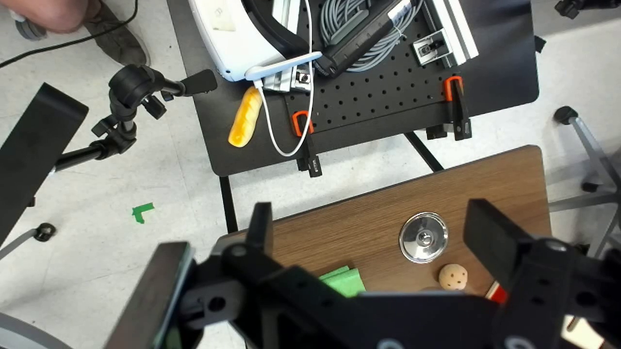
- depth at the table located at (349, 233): 639 millimeters
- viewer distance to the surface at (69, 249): 1252 millimeters
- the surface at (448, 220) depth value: 665 millimeters
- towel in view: yes
